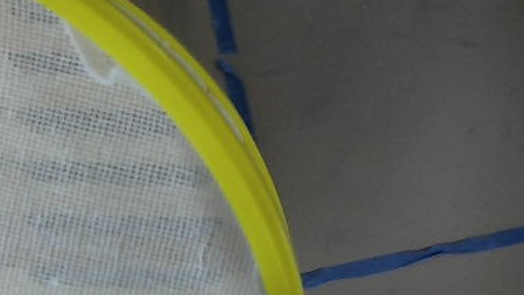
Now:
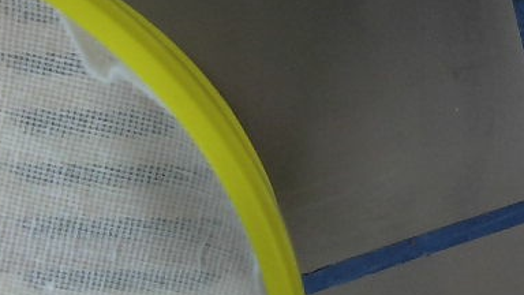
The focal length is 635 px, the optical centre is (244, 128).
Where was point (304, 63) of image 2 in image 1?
hidden
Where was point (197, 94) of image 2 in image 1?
moved
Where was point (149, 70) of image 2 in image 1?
moved
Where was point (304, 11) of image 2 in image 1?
hidden
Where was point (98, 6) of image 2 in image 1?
moved
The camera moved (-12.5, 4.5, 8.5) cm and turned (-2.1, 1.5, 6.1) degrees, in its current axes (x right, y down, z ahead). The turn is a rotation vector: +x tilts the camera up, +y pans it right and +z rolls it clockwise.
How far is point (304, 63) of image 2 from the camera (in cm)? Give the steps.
In image 1: hidden, so can't triangulate
Depth ≈ 25.9 cm
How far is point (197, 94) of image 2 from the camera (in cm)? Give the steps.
In image 1: it moved, so can't triangulate
Depth ≈ 13.2 cm
